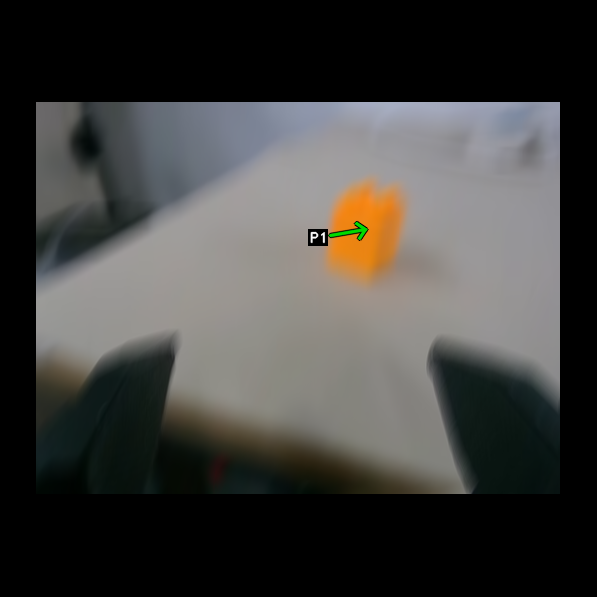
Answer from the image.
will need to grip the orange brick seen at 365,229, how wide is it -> From the image, the width of the orange brick seen at 365,229 is estimated at 0.04 meters.
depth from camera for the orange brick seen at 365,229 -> From the viewpoint of this photo, the orange brick seen at 365,229 is 0.22 meters away.
